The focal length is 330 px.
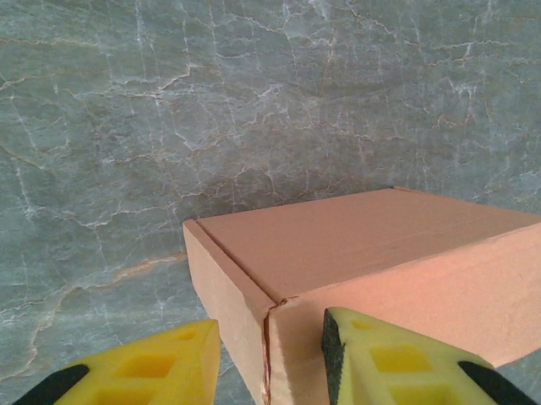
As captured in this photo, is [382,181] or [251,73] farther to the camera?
[382,181]

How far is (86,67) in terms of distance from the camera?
14.7 centimetres

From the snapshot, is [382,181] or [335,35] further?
[382,181]

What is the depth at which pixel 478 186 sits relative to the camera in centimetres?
28.3

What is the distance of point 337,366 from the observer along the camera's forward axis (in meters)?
0.074

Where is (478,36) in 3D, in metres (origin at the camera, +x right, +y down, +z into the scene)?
(0.160, -0.126, 0.249)

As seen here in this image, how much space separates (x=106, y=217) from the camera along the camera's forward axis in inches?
6.37

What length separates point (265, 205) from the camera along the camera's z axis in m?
0.198

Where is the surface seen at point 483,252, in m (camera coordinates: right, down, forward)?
(0.082, 0.019, 0.125)

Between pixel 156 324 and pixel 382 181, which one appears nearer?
pixel 156 324

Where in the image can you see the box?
(372, 253)

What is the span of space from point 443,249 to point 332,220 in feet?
0.177

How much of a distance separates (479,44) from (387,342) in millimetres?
272

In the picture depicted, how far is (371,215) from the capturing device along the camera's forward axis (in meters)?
0.167

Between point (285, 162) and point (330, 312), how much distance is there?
0.125m

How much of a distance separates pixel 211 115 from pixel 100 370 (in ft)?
0.446

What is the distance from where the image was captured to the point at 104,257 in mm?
165

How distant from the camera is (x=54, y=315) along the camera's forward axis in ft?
0.525
